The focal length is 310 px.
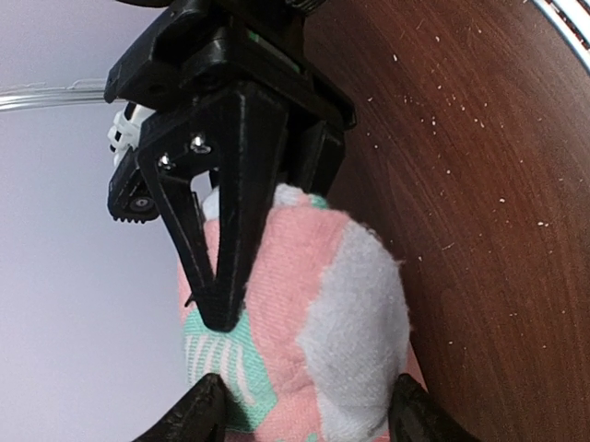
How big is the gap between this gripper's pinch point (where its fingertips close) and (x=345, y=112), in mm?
121

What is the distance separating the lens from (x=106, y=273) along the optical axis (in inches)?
21.66

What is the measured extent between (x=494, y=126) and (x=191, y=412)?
1.170 ft

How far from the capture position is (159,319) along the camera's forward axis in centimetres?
57.9

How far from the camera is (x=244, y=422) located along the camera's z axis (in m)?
0.09

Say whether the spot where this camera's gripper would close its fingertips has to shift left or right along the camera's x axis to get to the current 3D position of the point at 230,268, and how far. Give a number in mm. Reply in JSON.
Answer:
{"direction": "left", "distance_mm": 23}

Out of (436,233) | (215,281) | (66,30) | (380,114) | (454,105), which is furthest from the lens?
(66,30)

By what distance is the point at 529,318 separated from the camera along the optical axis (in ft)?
0.91

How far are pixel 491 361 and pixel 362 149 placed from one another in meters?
0.34

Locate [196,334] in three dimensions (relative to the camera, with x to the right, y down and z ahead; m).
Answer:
(-0.038, 0.037, 0.101)

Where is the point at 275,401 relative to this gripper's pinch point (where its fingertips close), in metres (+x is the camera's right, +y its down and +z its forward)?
(-0.009, -0.004, -0.013)

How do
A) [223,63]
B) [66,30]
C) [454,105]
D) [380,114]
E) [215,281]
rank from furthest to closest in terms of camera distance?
[66,30] > [380,114] > [454,105] > [215,281] > [223,63]

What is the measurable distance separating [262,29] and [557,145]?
0.31 meters

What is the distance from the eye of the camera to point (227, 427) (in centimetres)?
8.8

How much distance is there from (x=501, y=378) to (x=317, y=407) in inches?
14.41

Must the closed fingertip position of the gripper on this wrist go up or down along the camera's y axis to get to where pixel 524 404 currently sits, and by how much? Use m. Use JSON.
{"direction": "down", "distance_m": 0.169}

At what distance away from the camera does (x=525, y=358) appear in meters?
0.28

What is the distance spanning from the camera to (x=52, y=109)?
579 mm

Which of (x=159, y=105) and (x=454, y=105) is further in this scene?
(x=454, y=105)

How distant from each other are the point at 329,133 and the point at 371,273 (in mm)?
59

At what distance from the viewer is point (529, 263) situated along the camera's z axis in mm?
275

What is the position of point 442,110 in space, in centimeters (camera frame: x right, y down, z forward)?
(16.5, -14.2, 32.2)

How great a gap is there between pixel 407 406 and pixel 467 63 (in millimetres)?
355

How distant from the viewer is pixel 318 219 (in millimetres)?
83

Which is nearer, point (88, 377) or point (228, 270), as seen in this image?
point (228, 270)

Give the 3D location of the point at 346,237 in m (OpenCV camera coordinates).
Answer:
(0.011, 0.002, 0.080)

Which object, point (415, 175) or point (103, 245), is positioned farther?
point (103, 245)
